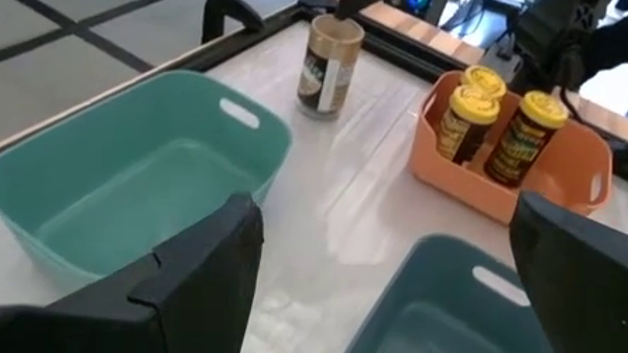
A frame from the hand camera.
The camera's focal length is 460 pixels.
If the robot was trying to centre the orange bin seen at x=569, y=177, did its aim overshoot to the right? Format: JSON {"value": "no"}
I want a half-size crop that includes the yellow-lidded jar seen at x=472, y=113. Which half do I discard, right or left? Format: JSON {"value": "left"}
